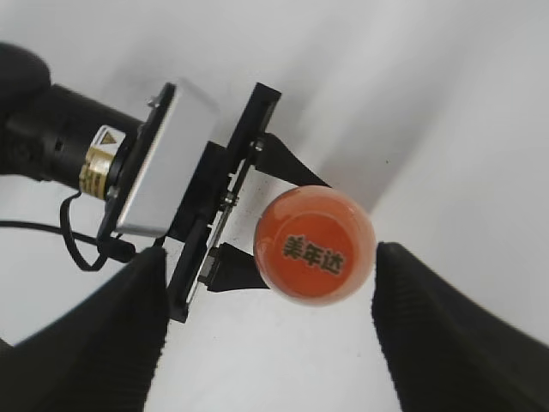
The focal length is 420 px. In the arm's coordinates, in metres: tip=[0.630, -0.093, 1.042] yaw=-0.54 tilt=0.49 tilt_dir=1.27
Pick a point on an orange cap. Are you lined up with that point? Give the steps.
Orange cap: at (315, 244)
Spot straight below the gripper: (281, 263)
Offset right in the image ≈ 0.012 m
Offset up in the image ≈ 0.007 m
Image right, in the arm's axes = (cos(yaw), sin(yaw)) = (cos(-0.54), sin(-0.54)) = (0.858, -0.514)
Image up, in the arm's axes = (-sin(yaw), cos(yaw)) = (0.514, 0.858)
Move = offset right × image right + offset up × image up = 0.012 × (0.858, -0.514) + 0.007 × (0.514, 0.858) = (0.014, 0.000) m
Target = tip + move = (0.630, -0.093) + (0.014, 0.000) = (0.644, -0.093) m
Distance to move = √(0.014² + 0.000²) = 0.014 m
Lined up (within 0.02 m)? 0.014 < 0.02, so yes
